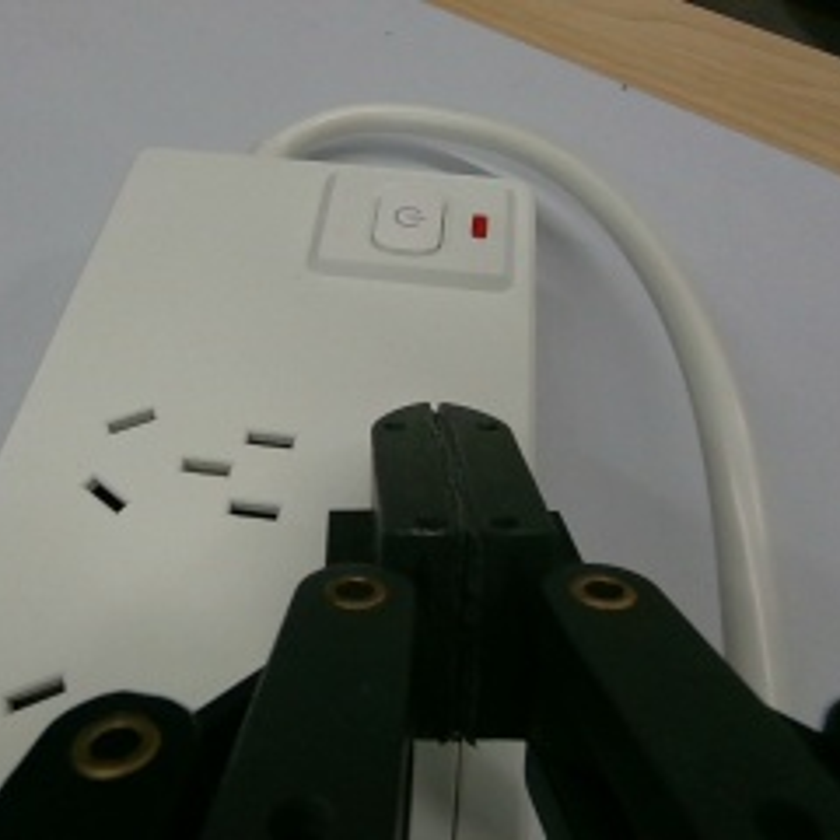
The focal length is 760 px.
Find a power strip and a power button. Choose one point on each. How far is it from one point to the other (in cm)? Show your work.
Power strip: at (302, 299), depth: about 14.0 cm
Power button: at (411, 204), depth: about 15.0 cm
Gap across the image: about 2.9 cm
Depth gap = 15.0 - 14.0 = 1.0 cm
Total distance = sqrt(gap across the image^2 + depth gap^2) = sqrt(2.9^2 + 1.0^2) = 3.1 cm
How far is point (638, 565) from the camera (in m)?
0.139
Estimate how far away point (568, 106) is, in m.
0.213
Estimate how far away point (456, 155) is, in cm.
19.9
